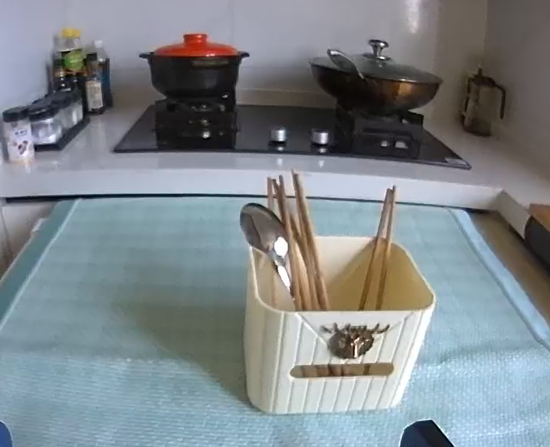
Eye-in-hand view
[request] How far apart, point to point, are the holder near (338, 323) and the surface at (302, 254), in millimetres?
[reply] 110 millimeters
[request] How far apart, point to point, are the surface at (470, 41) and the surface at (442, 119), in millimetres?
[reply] 277 millimeters
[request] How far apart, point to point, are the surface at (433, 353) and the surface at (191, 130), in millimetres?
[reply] 723 millimeters
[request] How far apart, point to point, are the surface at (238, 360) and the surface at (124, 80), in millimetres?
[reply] 1070 millimeters
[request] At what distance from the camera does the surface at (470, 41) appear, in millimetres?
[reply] 1298 millimeters
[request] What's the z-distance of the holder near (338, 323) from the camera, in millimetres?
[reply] 373 millimeters
